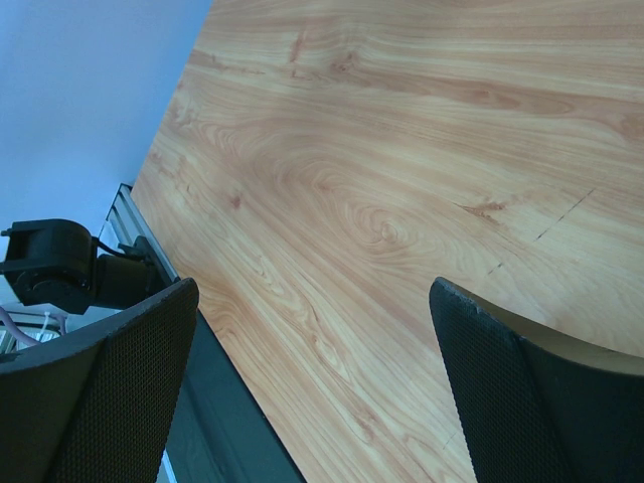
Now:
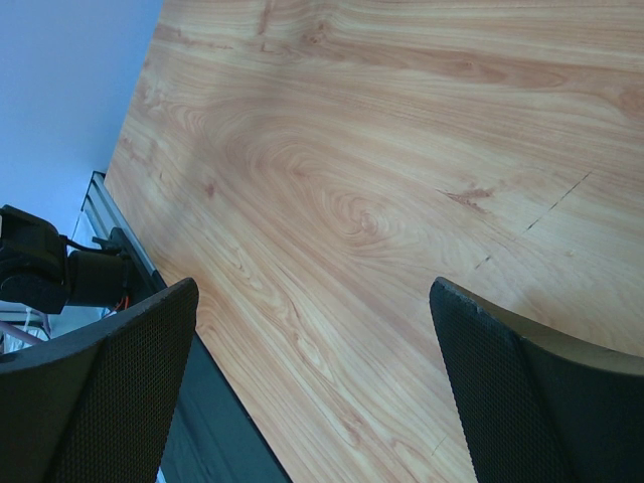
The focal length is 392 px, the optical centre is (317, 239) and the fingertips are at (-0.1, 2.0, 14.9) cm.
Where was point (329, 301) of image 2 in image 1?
[348, 305]
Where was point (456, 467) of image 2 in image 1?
[466, 461]
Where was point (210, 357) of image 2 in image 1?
[228, 359]
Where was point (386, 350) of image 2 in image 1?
[402, 351]
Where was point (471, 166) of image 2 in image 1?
[486, 182]
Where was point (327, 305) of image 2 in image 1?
[346, 309]
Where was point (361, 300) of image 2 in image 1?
[379, 304]
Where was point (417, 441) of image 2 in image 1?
[429, 436]
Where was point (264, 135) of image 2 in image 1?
[291, 152]
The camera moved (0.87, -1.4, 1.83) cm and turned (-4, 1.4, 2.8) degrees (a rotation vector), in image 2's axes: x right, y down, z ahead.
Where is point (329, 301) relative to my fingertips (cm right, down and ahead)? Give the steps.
Same point in image 1: (348, 305)
Lens distortion: small
Without the rotation = (348, 305) rotated by (4, -1.4, -2.8) degrees = (341, 276)
Parallax in y = 276 - 301 = -25 px
Pixels from centre = 276 - 239 = 37 px
Depth = (focal length × move down - pixels from centre × move ahead) / parallax = (392 × (-1.4) - 37 × 1.83) / (-25) = (-548.8 - 67.71) / (-25) = -616.51 / (-25) = 24.7 cm
Right of the camera = (x - centre x) × depth / focal length = (329 - 317) × 24.7 / 392 = 0.8 cm
Down from the camera = (y - centre y) × depth / focal length = (301 - 239) × 24.7 / 392 = 3.9 cm
Offset = (right, down, depth) - fingertips = (0.8, 3.9, 24.7) - (-0.1, 2.0, 14.9) = (0.9, 1.9, 9.8) cm
Between the fingers? no
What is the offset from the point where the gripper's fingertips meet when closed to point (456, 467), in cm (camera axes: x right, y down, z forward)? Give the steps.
Same point in image 1: (466, 461)
Lens distortion: small
Without the rotation = (466, 461) rotated by (4, -1.4, -2.8) degrees = (460, 418)
Parallax in y = 418 - 467 = -49 px
Pixels from centre = 418 - 239 = 179 px
Depth = (focal length × move down - pixels from centre × move ahead) / parallax = (392 × (-1.4) - 179 × 1.83) / (-49) = (-548.8 - 327.57) / (-49) = -876.37 / (-49) = 17.9 cm
Right of the camera ≈ 6.4 cm
Down from the camera ≈ 10.6 cm
Offset = (right, down, depth) - fingertips = (6.4, 10.6, 17.9) - (-0.1, 2.0, 14.9) = (6.5, 8.6, 3.0) cm
Between the fingers? no
